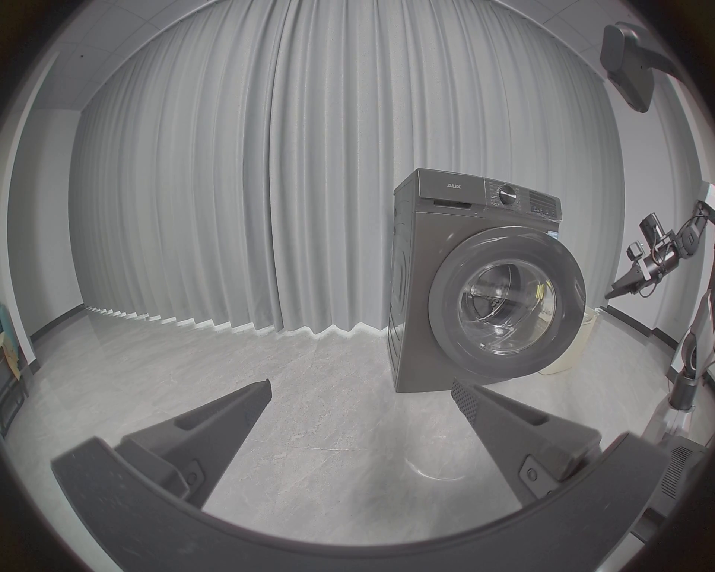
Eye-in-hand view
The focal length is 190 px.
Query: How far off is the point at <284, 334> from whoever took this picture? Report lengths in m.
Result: The camera is 1.189 m from the point at <284, 334>.
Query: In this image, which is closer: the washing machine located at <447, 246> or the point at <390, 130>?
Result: the washing machine located at <447, 246>
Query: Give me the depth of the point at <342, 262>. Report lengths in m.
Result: The depth is 1.071 m.
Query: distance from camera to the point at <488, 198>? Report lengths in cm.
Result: About 47.5 cm from the camera.
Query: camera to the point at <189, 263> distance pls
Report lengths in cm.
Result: Somewhere near 105.0 cm.
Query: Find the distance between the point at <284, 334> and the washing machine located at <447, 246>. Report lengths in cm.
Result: Looks like 107.1 cm.
